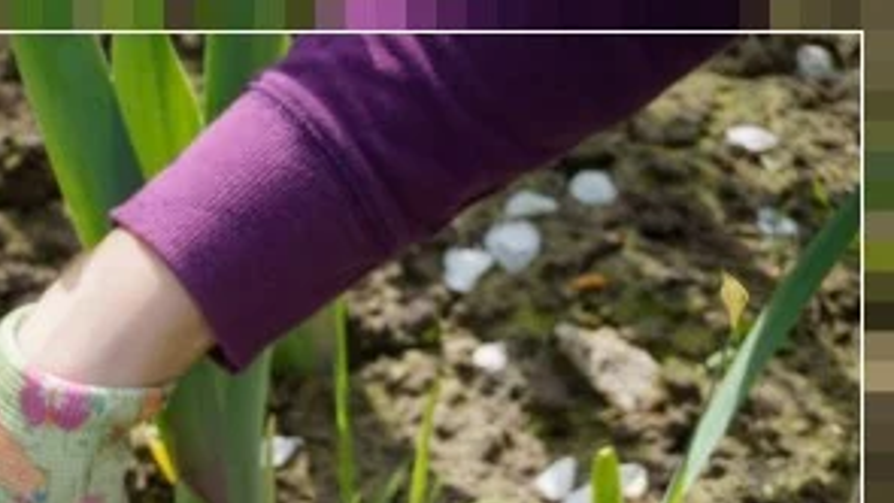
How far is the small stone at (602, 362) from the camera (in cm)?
114.8
